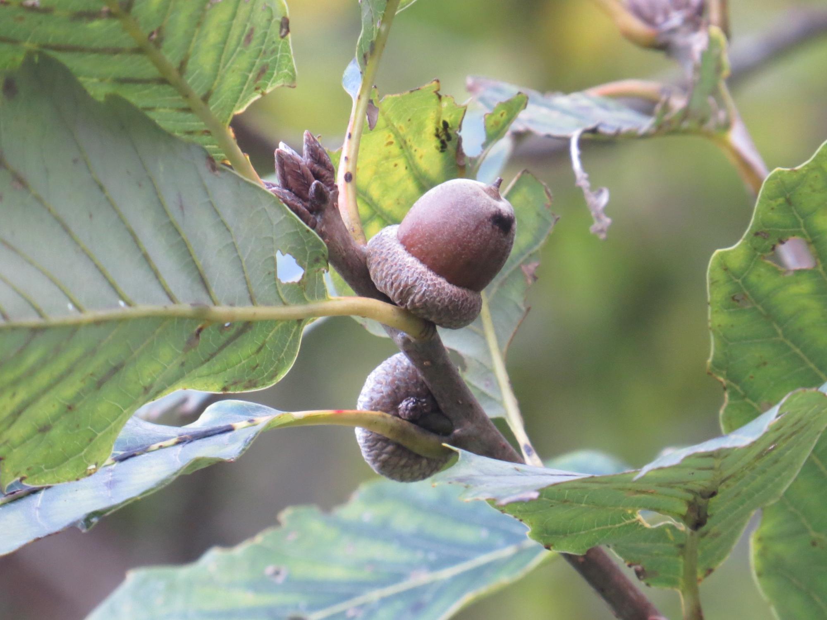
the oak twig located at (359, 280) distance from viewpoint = 5.9 inches
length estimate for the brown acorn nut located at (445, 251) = 0.8 inches
